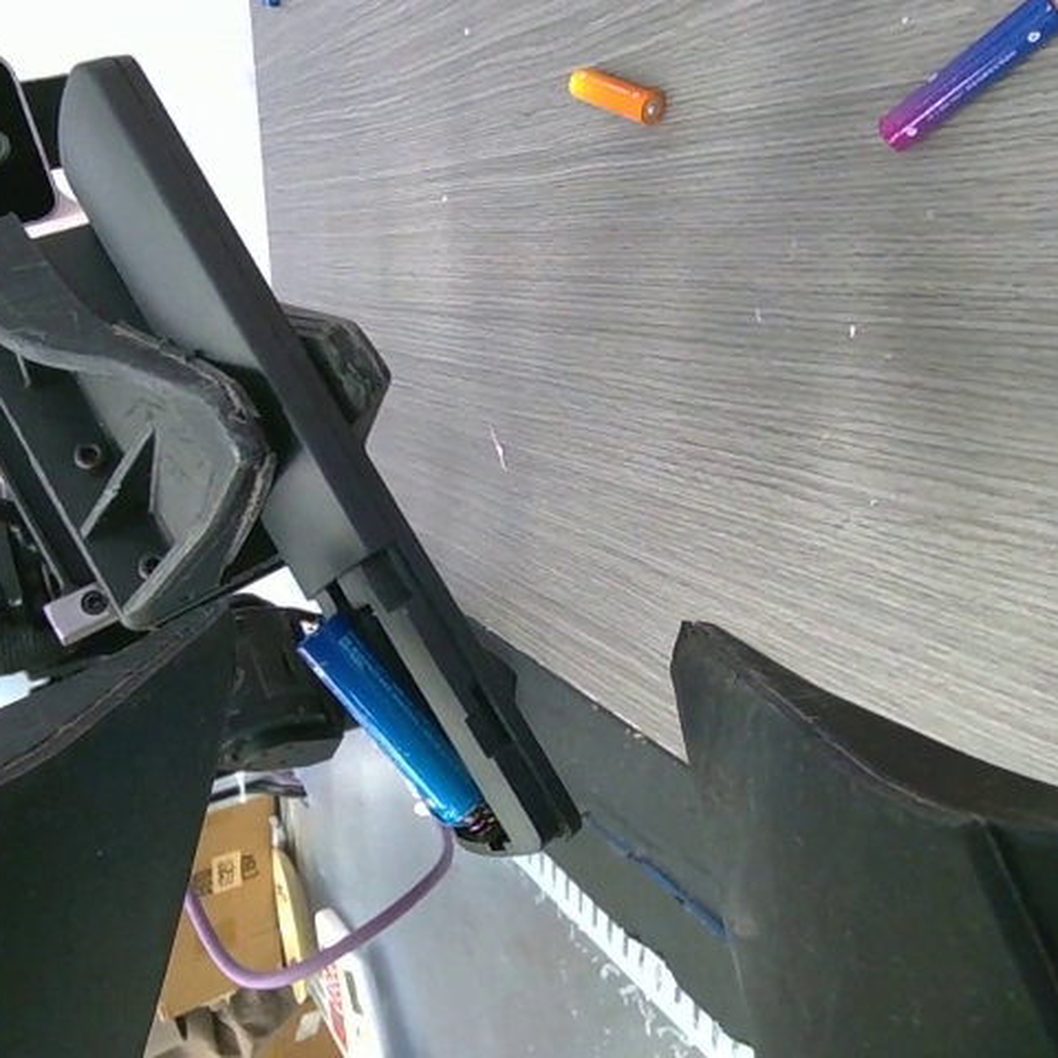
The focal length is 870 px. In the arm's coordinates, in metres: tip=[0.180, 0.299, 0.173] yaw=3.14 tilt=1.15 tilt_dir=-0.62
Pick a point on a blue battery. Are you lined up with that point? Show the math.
Blue battery: at (336, 651)
Going straight down, the gripper lands at: (985, 510)
Error right in the image ~ -0.009 m
Error up in the image ~ -0.004 m
Image right, in the arm's axes = (cos(yaw), sin(yaw)) = (cos(3.14), sin(3.14)) = (-1.000, 0.002)
Image up, in the arm's axes = (-sin(yaw), cos(yaw)) = (-0.002, -1.000)
Move = error right * image right + error up * image up = -0.009 * (-1.000, 0.002) + (-0.004) * (-0.002, -1.000) = (0.009, 0.004) m
New position = tip + move = (0.180, 0.299) + (0.009, 0.004) = (0.189, 0.303) m
Length of the move = sqrt(0.009**2 + 0.004**2) = 0.010 m
Lined up (within 0.02 m)? 0.010 < 0.02, so yes
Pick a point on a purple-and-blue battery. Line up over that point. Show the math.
Purple-and-blue battery: at (1010, 42)
Going straight down, the gripper lands at: (985, 510)
Error right in the image ~ -0.008 m (measured in the arm's xy plane; from this camera angle, the point appears right of the landing spot)
Error up in the image ~ 0.107 m
Image right, in the arm's axes = (cos(yaw), sin(yaw)) = (cos(3.14), sin(3.14)) = (-1.000, 0.002)
Image up, in the arm's axes = (-sin(yaw), cos(yaw)) = (-0.002, -1.000)
Move = error right * image right + error up * image up = -0.008 * (-1.000, 0.002) + 0.107 * (-0.002, -1.000) = (0.008, -0.107) m
New position = tip + move = (0.180, 0.299) + (0.008, -0.107) = (0.188, 0.192) m
Length of the move = sqrt(0.008**2 + (-0.107)**2) = 0.107 m
Lined up before the move (within 0.02 m)? 0.107 >= 0.02, so no
